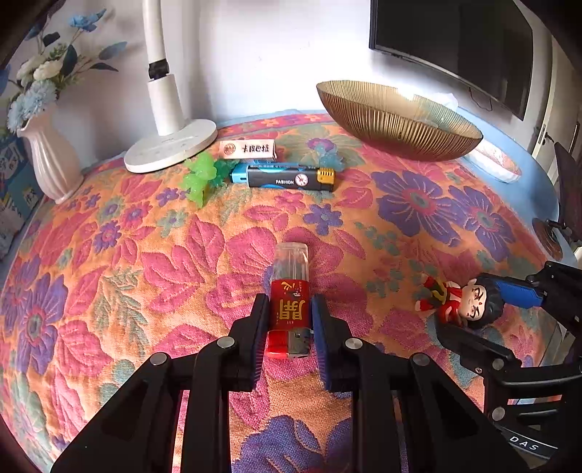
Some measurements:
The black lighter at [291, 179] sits 20 cm from the camera.
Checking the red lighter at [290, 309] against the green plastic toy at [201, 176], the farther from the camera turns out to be the green plastic toy.
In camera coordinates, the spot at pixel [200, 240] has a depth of 17 cm.
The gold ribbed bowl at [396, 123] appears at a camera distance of 19 cm.
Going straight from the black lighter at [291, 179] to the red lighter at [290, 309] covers 12 cm.
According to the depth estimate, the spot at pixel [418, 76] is 39 cm from the camera.
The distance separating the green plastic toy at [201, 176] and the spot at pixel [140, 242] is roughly 8 cm.
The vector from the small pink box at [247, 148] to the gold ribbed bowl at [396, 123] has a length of 16 cm.
